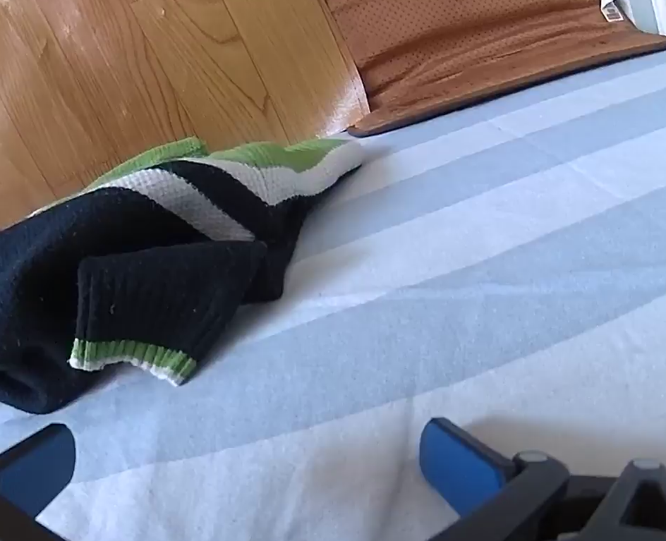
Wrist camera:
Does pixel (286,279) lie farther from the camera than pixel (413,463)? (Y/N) Y
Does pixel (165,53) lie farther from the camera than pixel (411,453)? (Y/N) Y
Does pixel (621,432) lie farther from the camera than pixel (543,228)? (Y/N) N
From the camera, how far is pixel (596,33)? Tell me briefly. Along the camera's viewing axis, pixel (596,33) is 489 mm out.
